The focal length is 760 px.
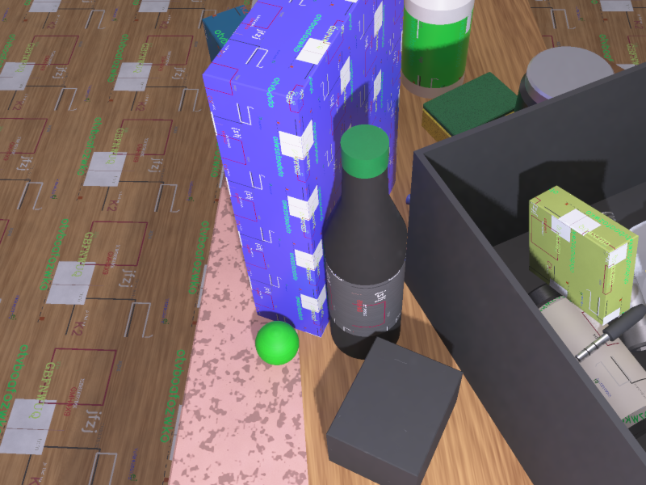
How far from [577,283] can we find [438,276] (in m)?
0.102

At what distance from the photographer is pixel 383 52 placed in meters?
0.563

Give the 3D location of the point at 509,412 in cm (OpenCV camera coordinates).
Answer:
(13.7, 12.5, 55.9)

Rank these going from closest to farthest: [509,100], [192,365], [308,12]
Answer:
1. [308,12]
2. [192,365]
3. [509,100]

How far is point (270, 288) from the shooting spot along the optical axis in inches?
24.25

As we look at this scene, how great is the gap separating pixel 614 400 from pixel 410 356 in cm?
14.7

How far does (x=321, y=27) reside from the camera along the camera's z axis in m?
0.461

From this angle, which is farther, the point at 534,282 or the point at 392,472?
the point at 534,282

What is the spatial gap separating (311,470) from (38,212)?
1.378 m

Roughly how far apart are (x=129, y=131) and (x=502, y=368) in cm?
154.9

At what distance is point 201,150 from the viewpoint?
1.860 meters

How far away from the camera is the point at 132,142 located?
188.7 centimetres

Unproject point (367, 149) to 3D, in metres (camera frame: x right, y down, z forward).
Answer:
(0.027, -0.056, 0.462)

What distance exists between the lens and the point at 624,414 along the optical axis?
0.530m

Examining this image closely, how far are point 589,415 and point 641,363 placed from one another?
206 millimetres

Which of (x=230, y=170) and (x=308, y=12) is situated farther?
(x=230, y=170)

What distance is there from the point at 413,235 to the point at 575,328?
0.467ft

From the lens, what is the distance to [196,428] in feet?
1.989

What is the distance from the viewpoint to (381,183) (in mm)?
481

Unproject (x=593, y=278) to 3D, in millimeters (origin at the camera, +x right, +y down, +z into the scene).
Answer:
(191, 25, 538)

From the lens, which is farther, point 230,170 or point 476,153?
point 476,153

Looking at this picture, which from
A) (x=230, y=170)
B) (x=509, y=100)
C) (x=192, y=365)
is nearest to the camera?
(x=230, y=170)

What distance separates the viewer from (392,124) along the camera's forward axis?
659 millimetres
